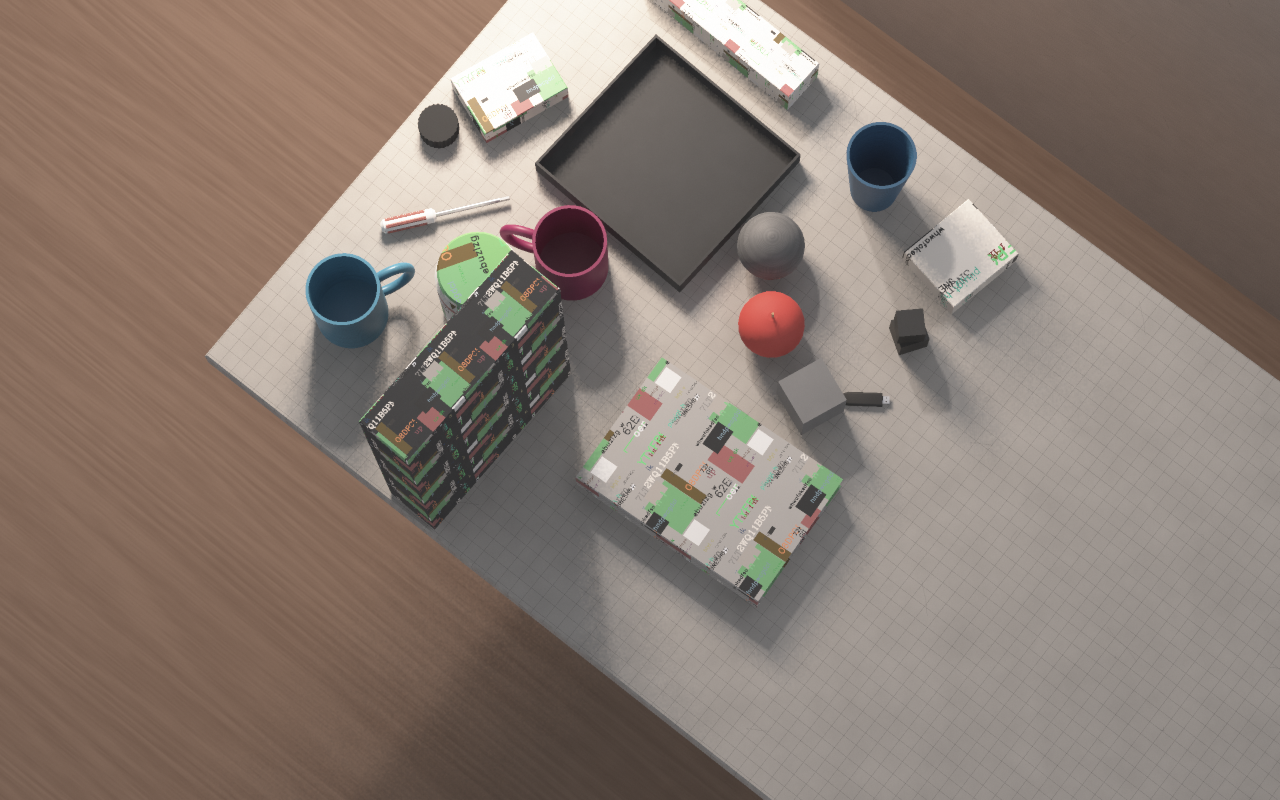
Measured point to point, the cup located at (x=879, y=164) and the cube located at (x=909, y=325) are 0.18m apart.
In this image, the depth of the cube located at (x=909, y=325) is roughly 2.77m.
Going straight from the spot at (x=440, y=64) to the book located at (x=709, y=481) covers 0.98m.
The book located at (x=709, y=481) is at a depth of 2.76m.
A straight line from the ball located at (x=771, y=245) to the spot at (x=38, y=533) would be 1.10m long.
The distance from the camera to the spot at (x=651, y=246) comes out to 2.85m.
